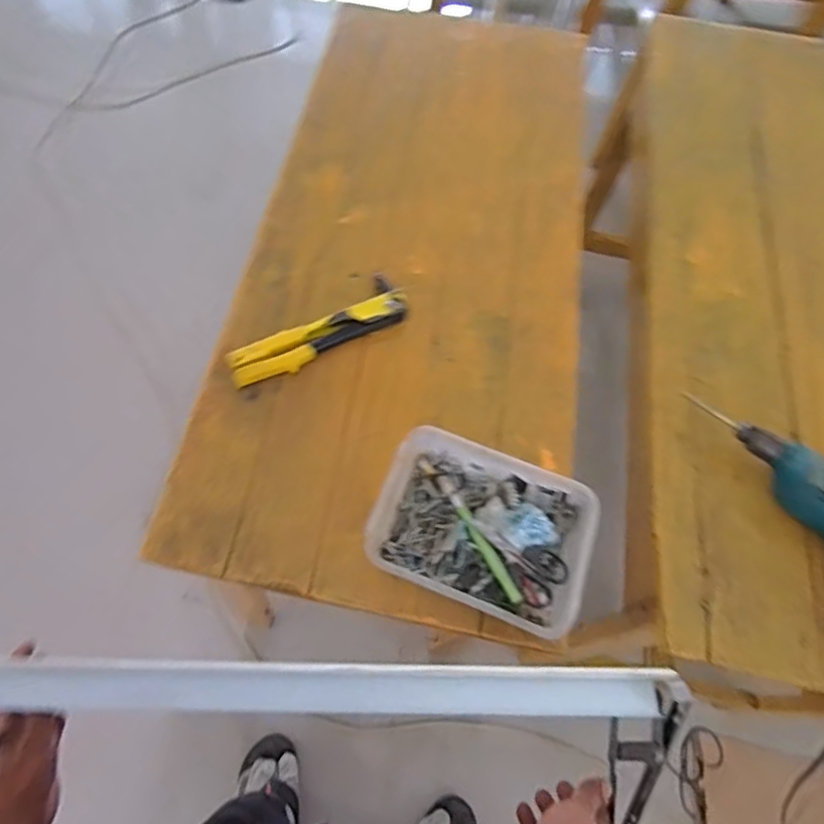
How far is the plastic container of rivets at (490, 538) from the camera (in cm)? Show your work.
Edges: (383, 485), (588, 572)
Actual size ≈ 24.8 cm
Apparent size = √((588 - 383)² + (572 - 485)²) = 223 px
Focal length ≈ 610 px
Depth = focal length × actual size / apparent size = 610 × 24.8 / 223 = 67.8 cm
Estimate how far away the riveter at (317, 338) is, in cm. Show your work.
Edges: (231, 377), (402, 292)
Actual size ≈ 25.1 cm
Apparent size = √((402 - 231)² + (377 - 292)²) = 191 px
Depth = focal length × actual size / apparent size = 610 × 25.1 / 191 = 80.2 cm
